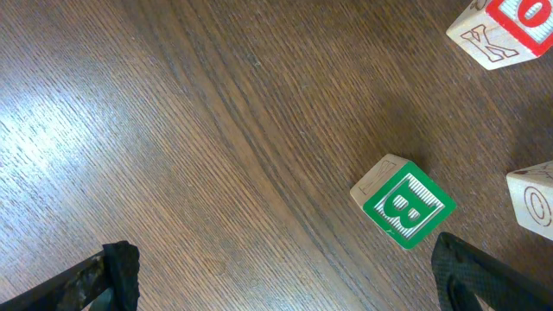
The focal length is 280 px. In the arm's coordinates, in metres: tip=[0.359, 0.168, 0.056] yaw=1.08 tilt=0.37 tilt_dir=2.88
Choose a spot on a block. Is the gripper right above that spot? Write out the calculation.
Block: pixel (502, 29)
Going straight down, the gripper lands at: (288, 193)
Gap right in the image ≈ 0.112 m
Gap up in the image ≈ 0.096 m
Image right, in the arm's axes = (cos(yaw), sin(yaw)) = (cos(1.08), sin(1.08)) = (0.471, 0.882)
Image up, in the arm's axes = (-sin(yaw), cos(yaw)) = (-0.882, 0.471)
Move = gap right × image right + gap up × image up = 0.112 × (0.471, 0.882) + 0.096 × (-0.882, 0.471) = (-0.032, 0.144) m
Target = tip + move = (0.359, 0.168) + (-0.032, 0.144) = (0.327, 0.312) m
Distance to move = √((-0.032)² + 0.144²) = 0.148 m
Lined up (within 0.02 m)? 0.148 ≥ 0.02, so no
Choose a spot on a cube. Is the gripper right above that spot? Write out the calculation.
Cube: pixel (529, 180)
Going straight down, the gripper lands at: (288, 193)
Gap right in the image ≈ 0.147 m
Gap up in the image ≈ 0.013 m
Image right, in the arm's axes = (cos(yaw), sin(yaw)) = (cos(1.08), sin(1.08)) = (0.471, 0.882)
Image up, in the arm's axes = (-sin(yaw), cos(yaw)) = (-0.882, 0.471)
Move = gap right × image right + gap up × image up = 0.147 × (0.471, 0.882) + 0.013 × (-0.882, 0.471) = (0.058, 0.136) m
Target = tip + move = (0.359, 0.168) + (0.058, 0.136) = (0.417, 0.304) m
Distance to move = √(0.058² + 0.136²) = 0.148 m
Lined up (within 0.02 m)? 0.148 ≥ 0.02, so no
